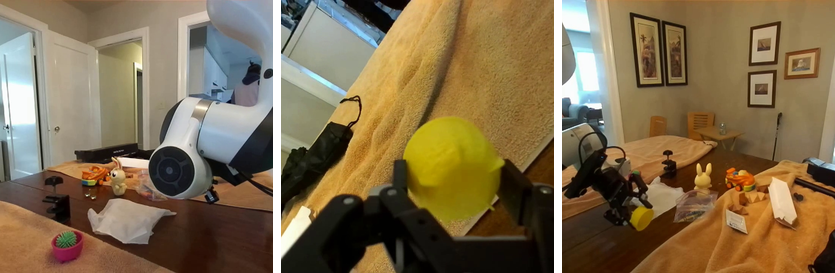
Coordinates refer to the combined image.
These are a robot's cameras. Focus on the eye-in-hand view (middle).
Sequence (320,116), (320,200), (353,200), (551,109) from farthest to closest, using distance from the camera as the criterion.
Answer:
1. (320,116)
2. (320,200)
3. (551,109)
4. (353,200)

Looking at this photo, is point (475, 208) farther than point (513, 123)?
No

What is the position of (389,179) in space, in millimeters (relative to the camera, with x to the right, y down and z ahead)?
(-35, 54, 349)

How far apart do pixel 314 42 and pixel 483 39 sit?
196.6 centimetres

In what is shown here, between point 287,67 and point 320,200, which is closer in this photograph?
point 320,200

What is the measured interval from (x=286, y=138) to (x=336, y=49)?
31.00 inches

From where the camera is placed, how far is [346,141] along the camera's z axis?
523mm

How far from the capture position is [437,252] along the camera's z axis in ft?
0.262

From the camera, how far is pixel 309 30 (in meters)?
1.978

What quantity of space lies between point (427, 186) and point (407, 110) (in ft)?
0.750

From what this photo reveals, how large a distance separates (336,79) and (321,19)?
0.438 metres

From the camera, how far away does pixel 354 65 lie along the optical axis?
84.38 inches

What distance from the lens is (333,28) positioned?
1998mm

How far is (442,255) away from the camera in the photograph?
0.078m

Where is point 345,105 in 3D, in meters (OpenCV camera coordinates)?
(-0.172, -0.074, 0.658)

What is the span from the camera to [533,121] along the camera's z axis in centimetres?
25.4

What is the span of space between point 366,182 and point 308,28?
6.347 feet

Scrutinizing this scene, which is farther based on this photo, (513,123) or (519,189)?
(513,123)

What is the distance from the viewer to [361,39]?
207.0cm

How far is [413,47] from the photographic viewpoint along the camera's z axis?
434 millimetres

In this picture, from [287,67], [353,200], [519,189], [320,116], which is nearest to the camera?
[353,200]

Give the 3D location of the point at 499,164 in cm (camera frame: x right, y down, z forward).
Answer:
(4.4, 1.5, 15.1)

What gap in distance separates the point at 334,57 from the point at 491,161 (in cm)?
214.8
